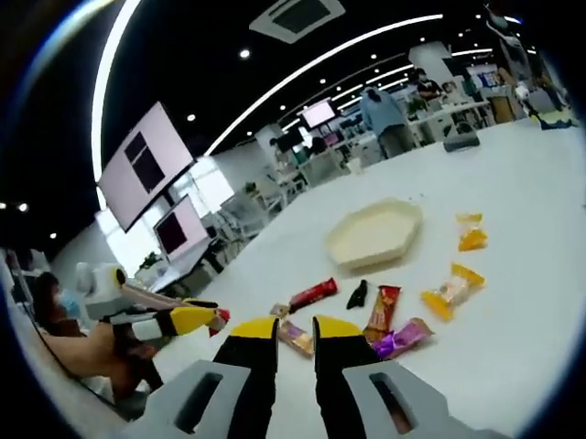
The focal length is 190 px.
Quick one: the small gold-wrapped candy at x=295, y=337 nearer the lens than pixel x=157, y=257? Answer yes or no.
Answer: yes
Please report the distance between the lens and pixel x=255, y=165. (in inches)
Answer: About 207.3 in.
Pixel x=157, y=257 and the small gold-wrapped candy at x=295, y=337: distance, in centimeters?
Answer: 257.0 cm
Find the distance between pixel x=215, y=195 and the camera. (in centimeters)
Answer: The camera is 438.7 cm from pixel x=215, y=195.
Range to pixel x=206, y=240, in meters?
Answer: Its depth is about 0.787 m.
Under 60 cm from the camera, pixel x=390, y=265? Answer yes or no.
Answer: yes
